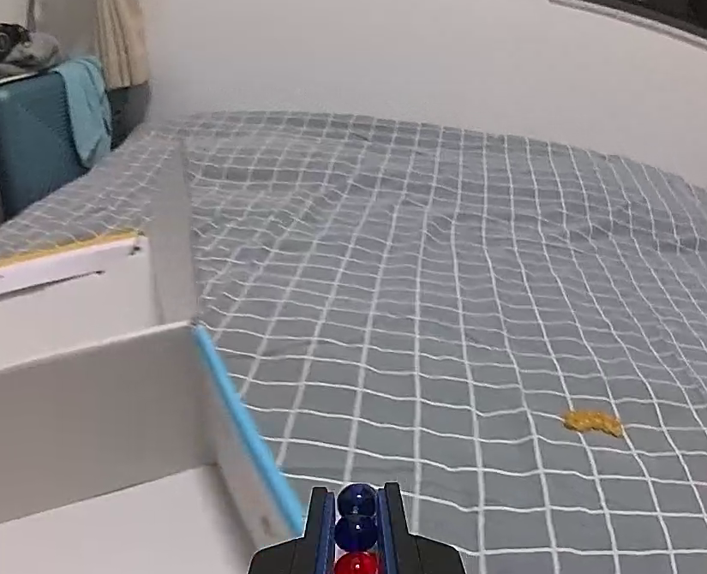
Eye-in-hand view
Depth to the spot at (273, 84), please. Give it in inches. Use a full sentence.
From where the picture was taken, the spot at (273, 84) is about 47.9in away.
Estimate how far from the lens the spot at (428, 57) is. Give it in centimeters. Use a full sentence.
Along the camera's viewing axis, the spot at (428, 57) is 114.1cm out.
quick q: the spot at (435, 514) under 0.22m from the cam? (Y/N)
N
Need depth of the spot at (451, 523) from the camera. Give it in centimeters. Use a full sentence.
In camera coordinates, the spot at (451, 523) has a depth of 32.4cm.
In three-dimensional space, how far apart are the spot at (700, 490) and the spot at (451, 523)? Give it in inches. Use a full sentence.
The vector from the spot at (700, 490) to the spot at (451, 523) has a length of 9.2in.
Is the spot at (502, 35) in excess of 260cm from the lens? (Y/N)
N
